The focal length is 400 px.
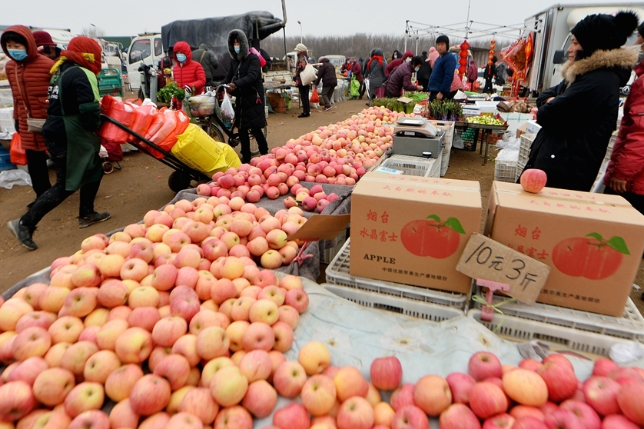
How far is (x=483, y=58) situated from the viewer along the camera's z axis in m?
37.4

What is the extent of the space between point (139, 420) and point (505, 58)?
20.3 m

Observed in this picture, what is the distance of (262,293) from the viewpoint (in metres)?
2.19

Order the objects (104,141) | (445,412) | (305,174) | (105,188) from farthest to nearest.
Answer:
1. (105,188)
2. (104,141)
3. (305,174)
4. (445,412)

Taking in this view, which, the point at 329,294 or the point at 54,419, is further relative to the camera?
the point at 329,294

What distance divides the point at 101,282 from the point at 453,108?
7.16 m

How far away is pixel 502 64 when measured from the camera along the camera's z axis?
77.9ft

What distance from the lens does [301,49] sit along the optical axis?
612 inches

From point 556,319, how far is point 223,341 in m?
1.68

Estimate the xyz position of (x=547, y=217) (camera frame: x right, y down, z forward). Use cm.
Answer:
(113, 1, 193)

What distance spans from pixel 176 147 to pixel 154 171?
3.63 m

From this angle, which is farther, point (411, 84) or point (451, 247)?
point (411, 84)

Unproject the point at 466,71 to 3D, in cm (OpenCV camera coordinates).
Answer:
(650, -637, 1775)

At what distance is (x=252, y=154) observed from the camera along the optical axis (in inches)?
360

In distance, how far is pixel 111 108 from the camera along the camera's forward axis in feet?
17.0

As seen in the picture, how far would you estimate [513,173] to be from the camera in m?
6.85

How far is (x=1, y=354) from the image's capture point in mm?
1833

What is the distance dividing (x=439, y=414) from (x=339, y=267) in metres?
1.18

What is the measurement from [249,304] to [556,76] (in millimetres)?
14916

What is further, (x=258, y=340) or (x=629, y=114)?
(x=629, y=114)

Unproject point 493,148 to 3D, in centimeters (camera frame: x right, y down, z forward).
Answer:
(454, -172, 1031)

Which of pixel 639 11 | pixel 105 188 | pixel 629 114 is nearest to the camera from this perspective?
pixel 629 114

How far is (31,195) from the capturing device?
6.80 metres
